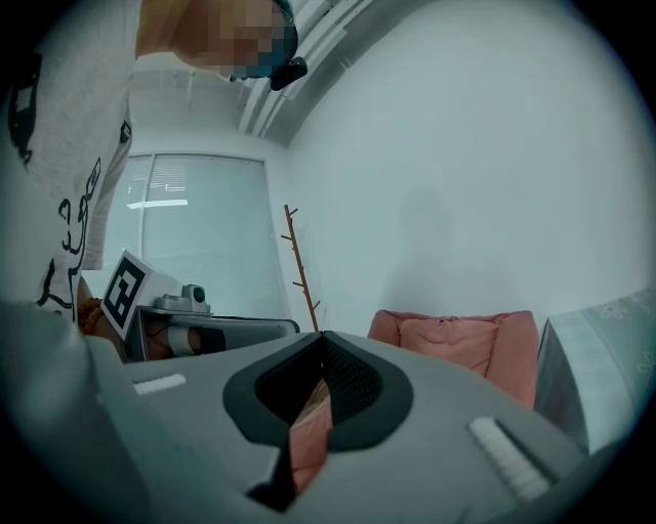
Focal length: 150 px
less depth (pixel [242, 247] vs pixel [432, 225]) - pixel [432, 225]
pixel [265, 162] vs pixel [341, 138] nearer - pixel [341, 138]
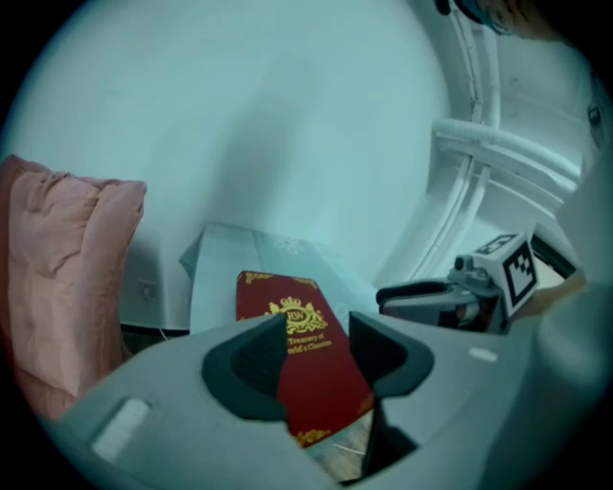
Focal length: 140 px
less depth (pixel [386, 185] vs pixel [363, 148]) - pixel [363, 148]
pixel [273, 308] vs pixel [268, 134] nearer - pixel [273, 308]
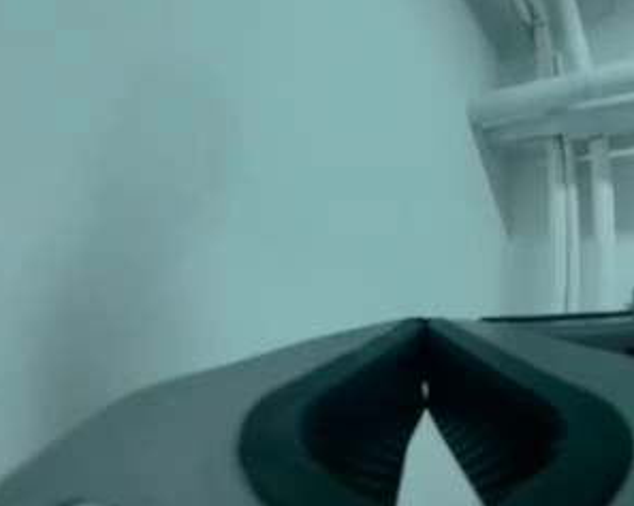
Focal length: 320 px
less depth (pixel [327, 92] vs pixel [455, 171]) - pixel [327, 92]
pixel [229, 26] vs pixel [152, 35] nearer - pixel [152, 35]
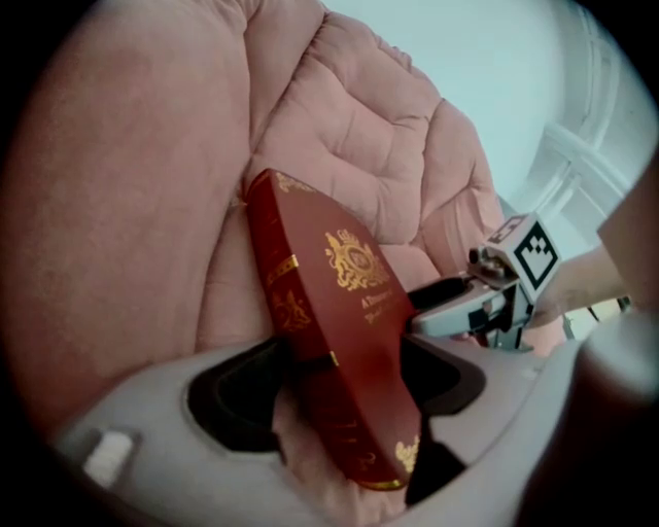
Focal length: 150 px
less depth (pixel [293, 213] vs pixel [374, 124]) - pixel [293, 213]
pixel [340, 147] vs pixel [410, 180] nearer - pixel [340, 147]
